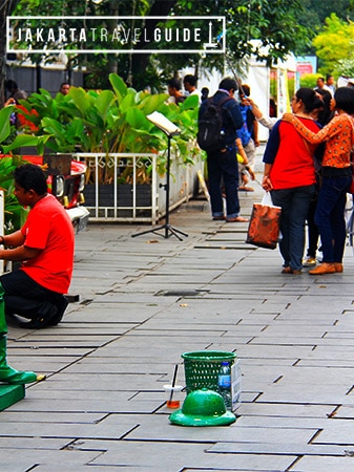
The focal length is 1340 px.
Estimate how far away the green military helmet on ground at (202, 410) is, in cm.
668.0
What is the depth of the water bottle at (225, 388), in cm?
687.1
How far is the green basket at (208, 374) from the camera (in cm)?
688.3
